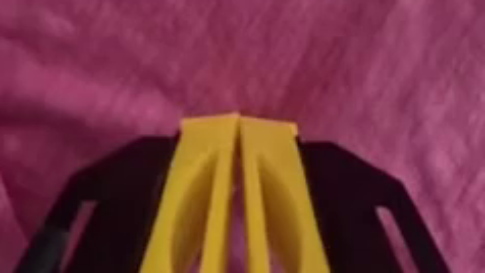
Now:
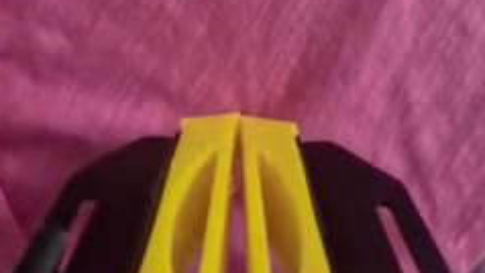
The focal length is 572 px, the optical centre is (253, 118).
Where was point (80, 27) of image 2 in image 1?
[85, 13]
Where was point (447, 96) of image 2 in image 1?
[462, 115]
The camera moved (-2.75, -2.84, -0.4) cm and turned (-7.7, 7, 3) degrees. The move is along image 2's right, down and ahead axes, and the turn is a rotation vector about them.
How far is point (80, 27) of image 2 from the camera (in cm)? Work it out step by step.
Same point in image 1: (85, 13)
Lens distortion: too large to triangulate
Depth by eye ≈ 18.3 cm
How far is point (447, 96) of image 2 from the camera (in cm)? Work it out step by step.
Same point in image 1: (462, 115)
Lens distortion: too large to triangulate
Depth by eye ≈ 24.7 cm
